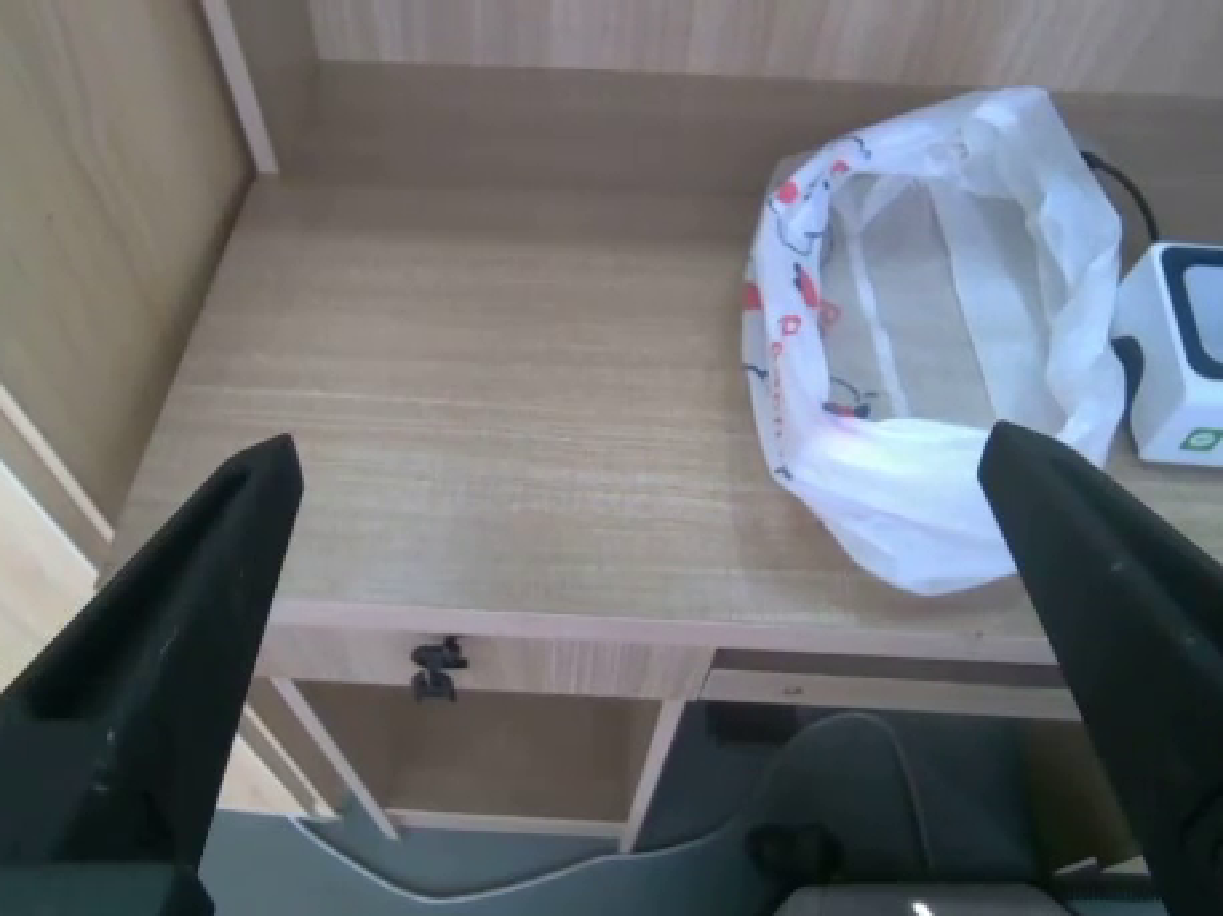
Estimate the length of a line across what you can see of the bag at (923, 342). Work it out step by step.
Physical size: about 20.6 cm
Opposite edges: (746, 346), (1106, 339)
Size in pixels = sqrt((1106 - 746)^2 + (346 - 339)^2) = 360 px
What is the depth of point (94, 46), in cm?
44.2
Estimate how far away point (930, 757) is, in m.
1.121
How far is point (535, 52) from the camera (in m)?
0.686
